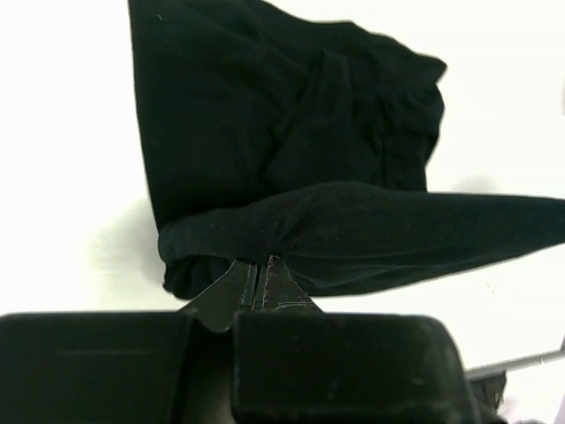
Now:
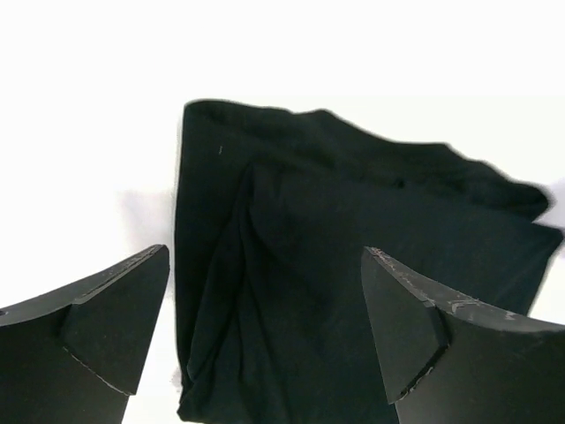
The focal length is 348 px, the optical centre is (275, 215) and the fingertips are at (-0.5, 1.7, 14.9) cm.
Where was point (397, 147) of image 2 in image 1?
[312, 25]
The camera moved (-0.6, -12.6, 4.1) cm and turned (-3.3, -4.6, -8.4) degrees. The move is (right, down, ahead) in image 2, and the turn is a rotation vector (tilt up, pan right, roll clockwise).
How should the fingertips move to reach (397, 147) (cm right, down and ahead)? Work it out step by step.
In image 1: (312, 25)
Lens distortion: small
Without the rotation = (312, 25) rotated by (3.3, 4.6, 8.4) degrees = (373, 5)
Parallax in y = 5 - 147 = -142 px
Pixels from centre = 5 - 215 = -210 px
Depth = (focal length * move down - pixels from centre * move ahead) / parallax = (348 * (-12.6) - (-210) * 4.1) / (-142) = (-4384.8 - (-861)) / (-142) = -3523.8 / (-142) = 24.8 cm
Right of the camera = (x - centre x) * depth / focal length = (397 - 275) * 24.8 / 348 = 8.7 cm
Down from the camera = (y - centre y) * depth / focal length = (147 - 215) * 24.8 / 348 = -4.8 cm
From the fingertips = (right, down, depth) - fingertips = (8.7, -4.8, 24.8) - (-0.5, 1.7, 14.9) = (9.2, -6.5, 9.9) cm
If I closed now, would that point be between the fingertips? no
